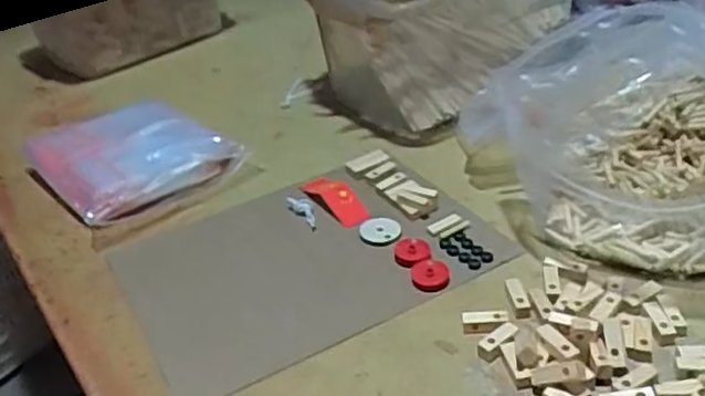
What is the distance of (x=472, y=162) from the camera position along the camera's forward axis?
0.656 metres

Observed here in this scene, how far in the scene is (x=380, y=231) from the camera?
0.572 meters

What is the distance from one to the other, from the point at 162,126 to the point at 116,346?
28.1cm

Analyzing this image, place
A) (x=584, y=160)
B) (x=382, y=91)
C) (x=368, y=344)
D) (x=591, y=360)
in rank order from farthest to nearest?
(x=382, y=91)
(x=584, y=160)
(x=368, y=344)
(x=591, y=360)

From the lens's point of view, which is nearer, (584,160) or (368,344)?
(368,344)

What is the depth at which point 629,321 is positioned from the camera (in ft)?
1.542

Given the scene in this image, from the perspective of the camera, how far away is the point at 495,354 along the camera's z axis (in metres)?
0.461

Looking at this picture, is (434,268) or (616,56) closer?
(434,268)

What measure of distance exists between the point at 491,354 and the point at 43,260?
0.368 m

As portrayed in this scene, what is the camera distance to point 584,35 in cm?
58.5

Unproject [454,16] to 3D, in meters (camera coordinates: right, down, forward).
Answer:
(0.093, -0.165, 0.652)

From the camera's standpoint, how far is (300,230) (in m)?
0.605

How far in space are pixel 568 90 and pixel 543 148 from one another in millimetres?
56

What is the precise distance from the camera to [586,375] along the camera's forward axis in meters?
0.435

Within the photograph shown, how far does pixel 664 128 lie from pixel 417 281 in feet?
0.942

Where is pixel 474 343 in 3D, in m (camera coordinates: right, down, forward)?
(0.080, 0.096, 0.471)

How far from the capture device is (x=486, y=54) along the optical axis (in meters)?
0.690

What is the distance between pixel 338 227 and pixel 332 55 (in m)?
0.204

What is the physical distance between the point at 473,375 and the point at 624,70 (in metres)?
0.340

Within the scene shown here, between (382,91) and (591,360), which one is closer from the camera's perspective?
(591,360)

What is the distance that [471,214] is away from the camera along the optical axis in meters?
0.590

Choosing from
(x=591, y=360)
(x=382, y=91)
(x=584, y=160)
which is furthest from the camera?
(x=382, y=91)

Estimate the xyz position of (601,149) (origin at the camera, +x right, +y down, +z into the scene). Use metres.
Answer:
(0.215, -0.041, 0.617)
